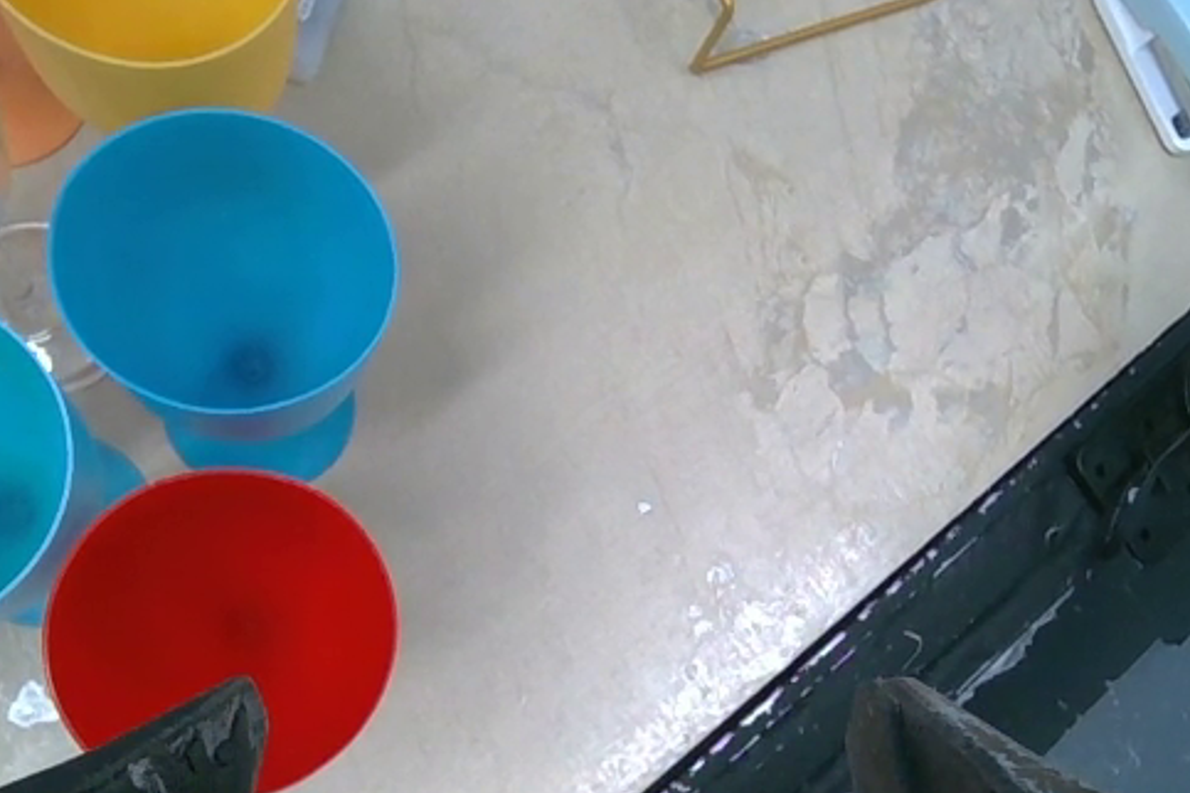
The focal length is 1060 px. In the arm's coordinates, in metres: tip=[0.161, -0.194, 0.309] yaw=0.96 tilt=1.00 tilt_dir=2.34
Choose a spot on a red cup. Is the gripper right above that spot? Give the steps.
Red cup: pixel (220, 621)
Where the gripper would land: (406, 680)
Offset right in the picture ~ -0.068 m
Offset up in the picture ~ 0.021 m
Picture right, in the arm's axes = (cos(yaw), sin(yaw)) = (cos(0.96), sin(0.96)) = (0.574, 0.819)
Picture up, in the arm's axes = (-sin(yaw), cos(yaw)) = (-0.819, 0.574)
Move = offset right * picture right + offset up * picture up = -0.068 * (0.574, 0.819) + 0.021 * (-0.819, 0.574) = (-0.056, -0.044) m
Goal = tip + move = (0.161, -0.194) + (-0.056, -0.044) = (0.105, -0.238) m
Length of the move = sqrt((-0.056)**2 + (-0.044)**2) = 0.071 m
Lined up (within 0.02 m)? 0.071 >= 0.02, so no
